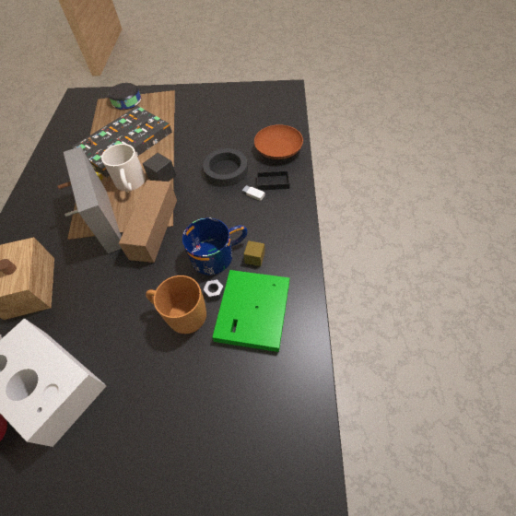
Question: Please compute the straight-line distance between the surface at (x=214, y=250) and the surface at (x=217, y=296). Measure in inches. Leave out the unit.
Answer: 4.3

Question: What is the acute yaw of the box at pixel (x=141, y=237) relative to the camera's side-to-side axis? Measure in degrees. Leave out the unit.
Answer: 81

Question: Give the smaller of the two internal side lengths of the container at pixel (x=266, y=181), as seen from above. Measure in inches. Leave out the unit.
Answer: 1.5

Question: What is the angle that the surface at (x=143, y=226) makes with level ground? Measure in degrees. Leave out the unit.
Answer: 0

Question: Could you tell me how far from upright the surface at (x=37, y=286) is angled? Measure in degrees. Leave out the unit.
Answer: 0

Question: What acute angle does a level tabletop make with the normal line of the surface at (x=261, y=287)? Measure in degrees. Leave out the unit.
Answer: 90

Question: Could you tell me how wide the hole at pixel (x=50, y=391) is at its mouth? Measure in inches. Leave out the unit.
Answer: 0.9

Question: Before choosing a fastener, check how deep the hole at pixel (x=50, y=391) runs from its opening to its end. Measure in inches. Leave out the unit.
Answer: 0.2

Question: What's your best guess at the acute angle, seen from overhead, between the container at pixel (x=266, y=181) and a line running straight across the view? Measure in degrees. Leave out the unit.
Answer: 2

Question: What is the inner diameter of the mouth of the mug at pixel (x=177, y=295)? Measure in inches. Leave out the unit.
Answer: 2.9

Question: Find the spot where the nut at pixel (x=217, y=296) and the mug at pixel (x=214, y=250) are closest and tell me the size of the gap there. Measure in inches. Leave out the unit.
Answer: 0.9

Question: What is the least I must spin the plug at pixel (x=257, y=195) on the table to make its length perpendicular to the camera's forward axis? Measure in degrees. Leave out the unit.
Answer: 31

